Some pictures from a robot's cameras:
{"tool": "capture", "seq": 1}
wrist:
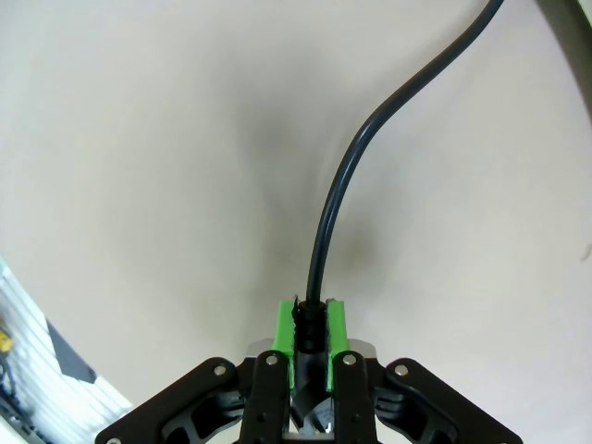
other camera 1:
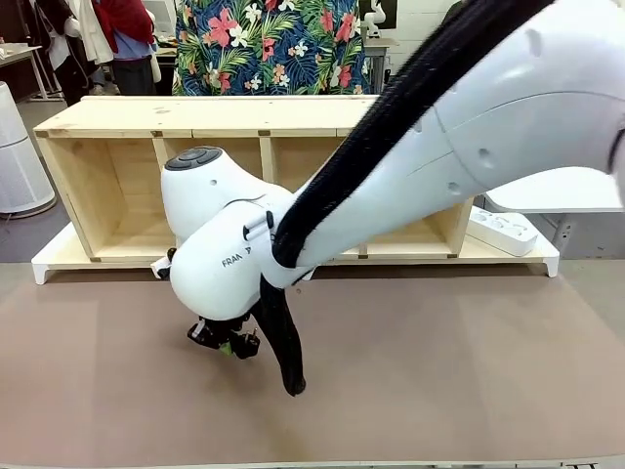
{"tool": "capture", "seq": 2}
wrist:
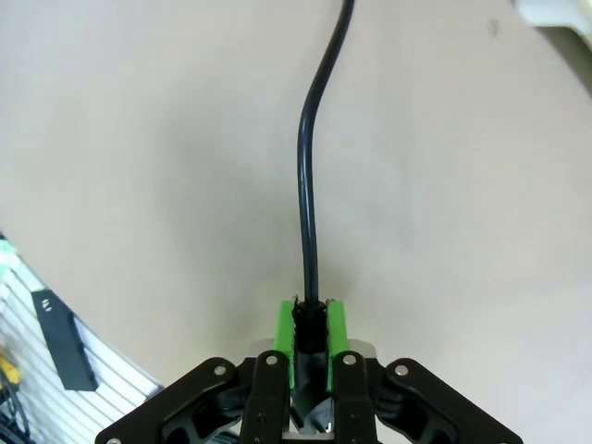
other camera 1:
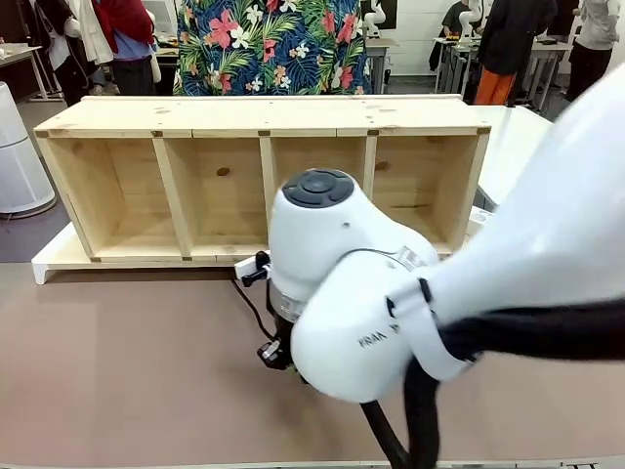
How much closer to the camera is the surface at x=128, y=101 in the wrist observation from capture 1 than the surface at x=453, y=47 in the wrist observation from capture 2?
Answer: 33mm
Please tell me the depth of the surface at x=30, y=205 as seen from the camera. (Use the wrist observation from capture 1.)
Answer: About 169mm
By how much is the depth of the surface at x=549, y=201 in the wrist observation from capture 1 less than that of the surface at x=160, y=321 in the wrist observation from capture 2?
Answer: 40mm
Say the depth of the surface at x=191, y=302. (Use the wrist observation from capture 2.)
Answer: About 207mm
